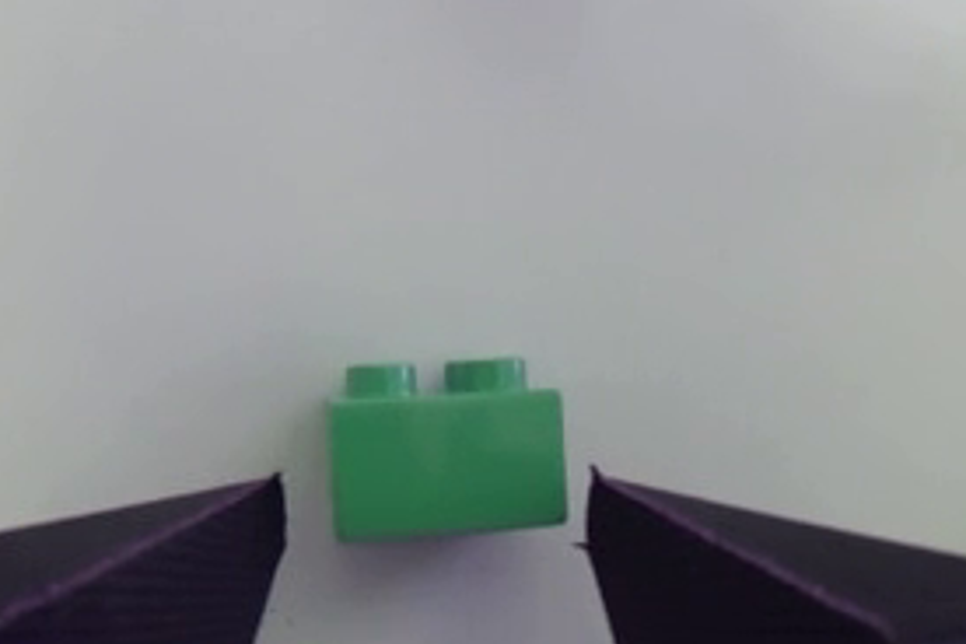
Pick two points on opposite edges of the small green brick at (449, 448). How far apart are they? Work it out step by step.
Real size: about 3.1 cm
Opposite edges: (331, 456), (562, 442)
Size in the image = sqrt((562 - 331)^2 + (456 - 442)^2) = 231 px
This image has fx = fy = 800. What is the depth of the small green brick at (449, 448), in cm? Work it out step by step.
Depth = focal length * real size / size in the image = 800 * 3.1 / 231 = 10.7 cm
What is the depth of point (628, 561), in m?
0.107
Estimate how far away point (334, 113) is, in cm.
13.7
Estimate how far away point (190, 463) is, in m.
0.128
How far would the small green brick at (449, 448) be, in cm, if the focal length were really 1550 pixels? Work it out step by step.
Depth = focal length * real size / size in the image = 1550 * 3.1 / 231 = 20.8 cm
